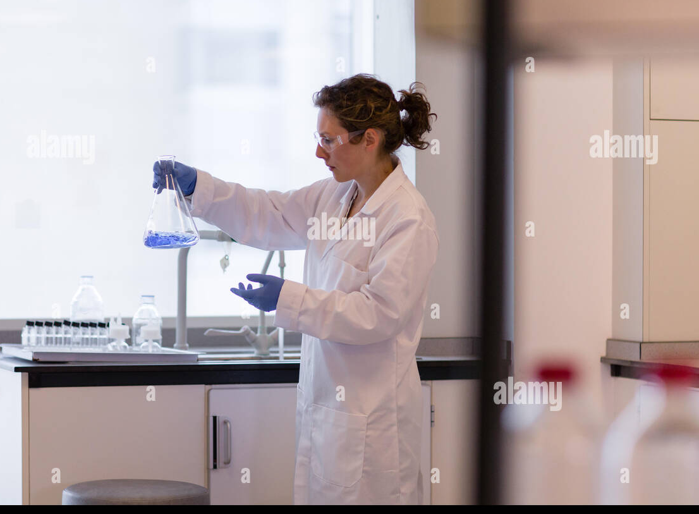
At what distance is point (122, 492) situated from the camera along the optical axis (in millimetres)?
1487

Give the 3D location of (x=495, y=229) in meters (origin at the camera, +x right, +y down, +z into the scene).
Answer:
(0.05, -0.01, 0.31)

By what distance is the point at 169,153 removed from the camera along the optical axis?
2542 millimetres

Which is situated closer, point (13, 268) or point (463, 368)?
point (463, 368)

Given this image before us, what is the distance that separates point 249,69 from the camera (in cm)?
262

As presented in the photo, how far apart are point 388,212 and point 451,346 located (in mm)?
690

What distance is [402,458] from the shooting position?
1.55 metres

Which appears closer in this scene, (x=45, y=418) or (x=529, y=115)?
(x=529, y=115)

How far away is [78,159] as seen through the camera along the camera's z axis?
97.5 inches

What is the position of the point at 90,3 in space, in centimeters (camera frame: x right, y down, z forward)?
(-78, -76, 249)

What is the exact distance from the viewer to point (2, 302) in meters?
2.42

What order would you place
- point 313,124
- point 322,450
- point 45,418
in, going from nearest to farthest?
point 322,450
point 45,418
point 313,124

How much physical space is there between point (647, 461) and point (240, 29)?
6.41 feet

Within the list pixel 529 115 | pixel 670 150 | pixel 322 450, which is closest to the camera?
pixel 529 115

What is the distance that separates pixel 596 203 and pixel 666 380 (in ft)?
1.84

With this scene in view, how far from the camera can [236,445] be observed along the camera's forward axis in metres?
2.00

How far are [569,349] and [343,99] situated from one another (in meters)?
1.10

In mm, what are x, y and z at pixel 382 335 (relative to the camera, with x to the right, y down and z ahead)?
(58, 140, 1483)

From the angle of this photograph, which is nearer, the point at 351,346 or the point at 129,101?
the point at 351,346

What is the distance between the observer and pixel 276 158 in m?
2.63

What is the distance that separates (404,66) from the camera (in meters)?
2.33

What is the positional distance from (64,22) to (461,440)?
96.0 inches

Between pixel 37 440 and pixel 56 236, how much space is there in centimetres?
80
